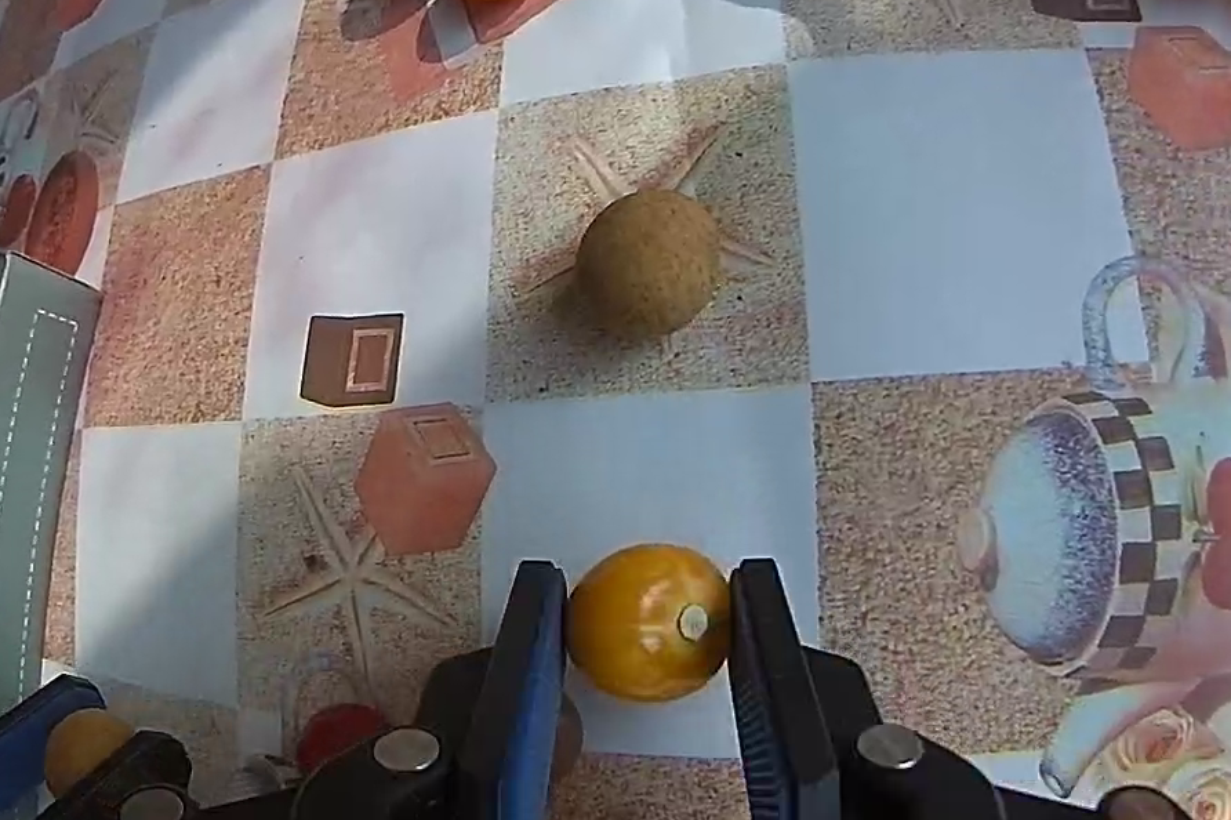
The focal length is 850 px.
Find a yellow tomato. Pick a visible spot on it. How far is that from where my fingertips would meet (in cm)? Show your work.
Where the fingertips would meet: pixel (648, 609), depth ≈ 12.9 cm
Yellow tomato: pixel (650, 613), depth ≈ 11.1 cm
Ahead = object depth - fingertip depth = 11.1 - 12.9 = -1.8 cm
Right of the fingertips ≈ 0.0 cm
Down from the fingertips ≈ -0.5 cm
Straight-line distance = √(ahead² + right² + down²) = √((-1.8)² + 0.0² + (-0.5)²) = 1.9 cm
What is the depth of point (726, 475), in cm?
15.0
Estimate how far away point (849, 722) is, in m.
0.083
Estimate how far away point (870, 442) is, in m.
0.144
